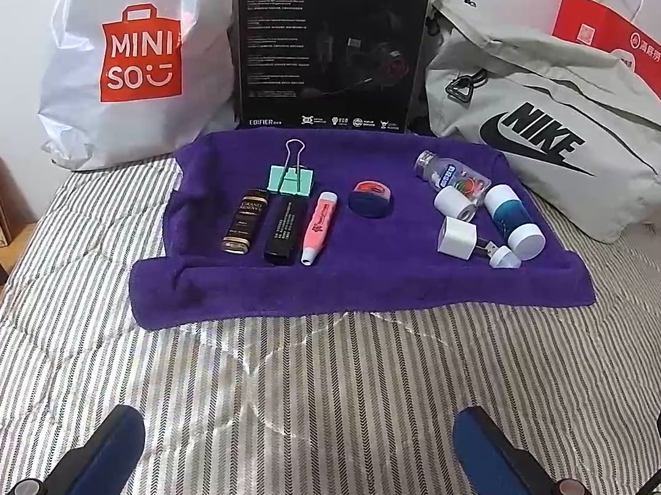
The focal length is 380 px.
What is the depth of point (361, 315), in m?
0.28
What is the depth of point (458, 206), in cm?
31.6
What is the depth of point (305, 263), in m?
0.29
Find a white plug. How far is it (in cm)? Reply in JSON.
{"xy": [458, 239], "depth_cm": 29.2}
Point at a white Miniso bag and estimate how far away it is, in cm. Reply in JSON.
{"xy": [134, 55], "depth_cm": 28.1}
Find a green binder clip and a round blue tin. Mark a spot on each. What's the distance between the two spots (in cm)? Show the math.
Green binder clip: at (293, 178), depth ~ 34.6 cm
Round blue tin: at (371, 199), depth ~ 32.6 cm
Difference across the image ~ 7.5 cm
Depth difference = 34.6 - 32.6 = 2.0 cm
Straight-line distance = sqrt(difference across the image**2 + depth difference**2) = sqrt(7.5**2 + 2.0**2) = 7.8 cm
